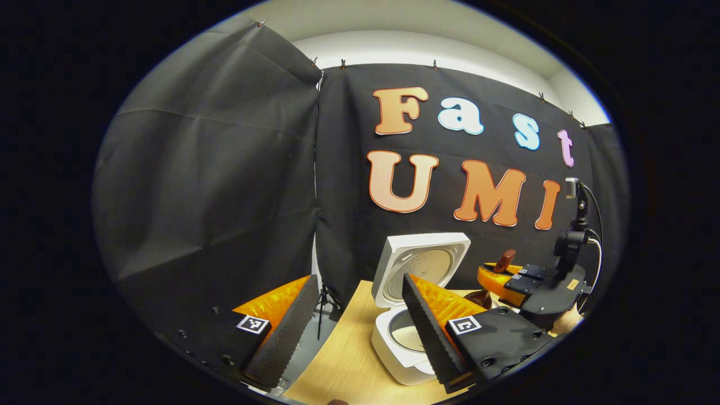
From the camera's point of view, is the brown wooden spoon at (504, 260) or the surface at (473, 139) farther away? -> The surface at (473, 139).
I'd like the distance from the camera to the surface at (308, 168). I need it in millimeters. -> About 837 millimeters.
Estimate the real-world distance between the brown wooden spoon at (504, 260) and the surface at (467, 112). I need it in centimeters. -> About 83.4 centimeters.
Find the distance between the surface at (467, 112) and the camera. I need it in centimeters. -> About 66.6 centimeters.
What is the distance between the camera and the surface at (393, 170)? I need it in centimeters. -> About 79.0 centimeters.
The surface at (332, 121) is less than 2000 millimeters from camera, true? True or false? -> True.
